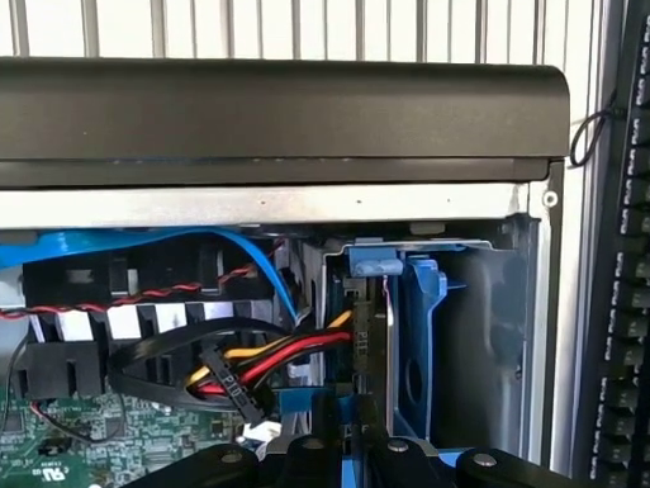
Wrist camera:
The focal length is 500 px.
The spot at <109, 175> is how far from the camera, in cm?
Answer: Its depth is about 14.0cm.
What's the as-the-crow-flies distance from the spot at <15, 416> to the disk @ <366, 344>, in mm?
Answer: approx 240mm
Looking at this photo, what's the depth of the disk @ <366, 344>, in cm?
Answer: The disk @ <366, 344> sits about 16.7cm away.
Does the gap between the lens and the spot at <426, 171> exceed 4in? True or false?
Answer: true
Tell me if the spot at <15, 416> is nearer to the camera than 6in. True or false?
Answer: false
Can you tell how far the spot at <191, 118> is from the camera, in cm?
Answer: The camera is 14.1cm from the spot at <191, 118>.
